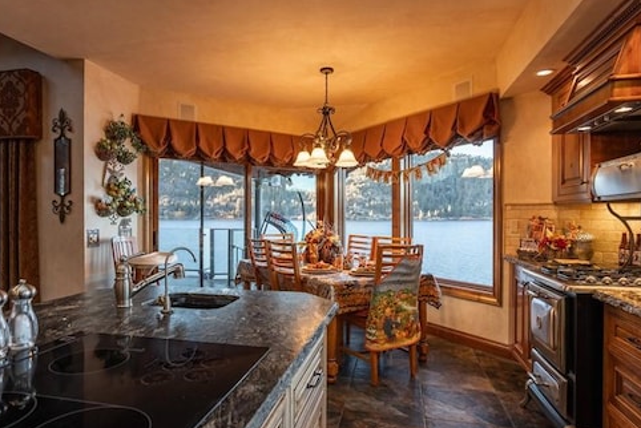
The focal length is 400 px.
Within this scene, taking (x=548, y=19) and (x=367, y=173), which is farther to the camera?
(x=367, y=173)

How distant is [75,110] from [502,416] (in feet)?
13.4

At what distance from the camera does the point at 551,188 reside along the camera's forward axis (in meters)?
3.29

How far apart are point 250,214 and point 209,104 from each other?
55.4 inches

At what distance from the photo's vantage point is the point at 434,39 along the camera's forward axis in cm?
318

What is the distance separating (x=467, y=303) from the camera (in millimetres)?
3915

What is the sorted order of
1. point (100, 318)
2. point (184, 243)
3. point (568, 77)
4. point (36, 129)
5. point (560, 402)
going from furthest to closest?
point (184, 243) → point (36, 129) → point (568, 77) → point (560, 402) → point (100, 318)

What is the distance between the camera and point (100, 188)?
3631 mm

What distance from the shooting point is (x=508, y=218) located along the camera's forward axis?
3587 mm

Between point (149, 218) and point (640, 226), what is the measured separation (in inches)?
167

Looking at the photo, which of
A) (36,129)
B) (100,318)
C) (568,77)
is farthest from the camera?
(36,129)

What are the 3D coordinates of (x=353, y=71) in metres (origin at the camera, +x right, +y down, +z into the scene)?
(0.30, -1.36, 3.84)

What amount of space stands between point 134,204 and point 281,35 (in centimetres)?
208

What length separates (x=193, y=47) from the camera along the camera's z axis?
327 cm

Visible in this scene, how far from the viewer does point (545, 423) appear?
2486 millimetres

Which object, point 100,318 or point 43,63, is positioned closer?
point 100,318

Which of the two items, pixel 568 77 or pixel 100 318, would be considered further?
pixel 568 77

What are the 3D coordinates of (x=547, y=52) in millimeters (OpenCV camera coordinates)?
(1436, -1027, 2623)

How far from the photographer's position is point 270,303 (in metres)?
1.67

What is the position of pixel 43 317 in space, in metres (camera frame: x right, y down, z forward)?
(-1.03, 0.38, 1.43)

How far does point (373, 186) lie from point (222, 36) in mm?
2639

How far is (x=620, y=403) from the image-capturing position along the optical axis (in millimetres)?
1810

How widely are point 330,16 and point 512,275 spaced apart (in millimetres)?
2545
